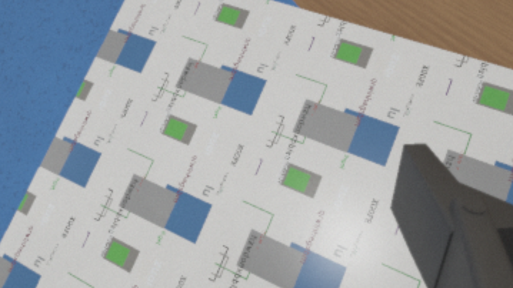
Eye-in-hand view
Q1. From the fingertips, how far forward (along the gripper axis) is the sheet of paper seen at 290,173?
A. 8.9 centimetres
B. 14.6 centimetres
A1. A

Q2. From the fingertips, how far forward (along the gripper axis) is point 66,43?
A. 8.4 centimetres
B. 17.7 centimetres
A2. B

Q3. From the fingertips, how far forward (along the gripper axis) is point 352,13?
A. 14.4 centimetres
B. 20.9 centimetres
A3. A

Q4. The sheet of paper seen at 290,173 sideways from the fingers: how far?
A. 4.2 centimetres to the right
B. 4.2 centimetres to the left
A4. A

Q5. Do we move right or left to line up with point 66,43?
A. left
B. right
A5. A

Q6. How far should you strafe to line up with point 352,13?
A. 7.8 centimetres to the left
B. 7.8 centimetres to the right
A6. B

